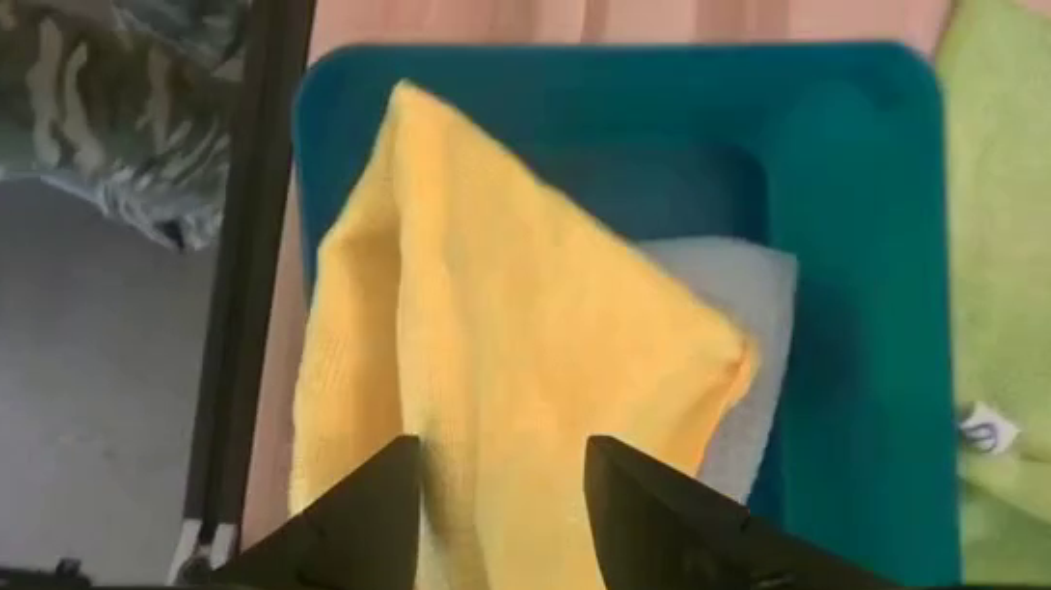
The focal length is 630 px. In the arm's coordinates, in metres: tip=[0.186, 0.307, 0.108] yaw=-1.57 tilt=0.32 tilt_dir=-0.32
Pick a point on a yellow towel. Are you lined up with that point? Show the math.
Yellow towel: at (631, 359)
Going straight down, the gripper lands at: (439, 384)
Gap right in the picture: about 0.050 m
Gap up in the picture: about 0.013 m
Picture right, in the arm's axes = (cos(yaw), sin(yaw)) = (cos(-1.57), sin(-1.57)) = (0.001, -1.000)
Picture up, in the arm's axes = (-sin(yaw), cos(yaw)) = (1.000, 0.001)
Move = gap right * picture right + gap up * picture up = 0.050 * (0.001, -1.000) + 0.013 * (1.000, 0.001) = (0.013, -0.050) m
Goal = tip + move = (0.186, 0.307) + (0.013, -0.050) = (0.199, 0.257) m
Distance to move = sqrt(0.013^2 + (-0.050)^2) = 0.052 m
Lined up (within 0.02 m)? 0.052 >= 0.02, so no
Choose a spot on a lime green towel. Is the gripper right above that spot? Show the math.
Lime green towel: at (1001, 45)
Going straight down, the gripper lands at: (439, 384)
Gap right in the picture: about 0.230 m
Gap up in the picture: about 0.137 m
Picture right, in the arm's axes = (cos(yaw), sin(yaw)) = (cos(-1.57), sin(-1.57)) = (0.001, -1.000)
Picture up, in the arm's axes = (-sin(yaw), cos(yaw)) = (1.000, 0.001)
Move = gap right * picture right + gap up * picture up = 0.230 * (0.001, -1.000) + 0.137 * (1.000, 0.001) = (0.137, -0.230) m
Goal = tip + move = (0.186, 0.307) + (0.137, -0.230) = (0.323, 0.077) m
Distance to move = sqrt(0.137^2 + (-0.230)^2) = 0.268 m
Lined up (within 0.02 m)? 0.268 >= 0.02, so no
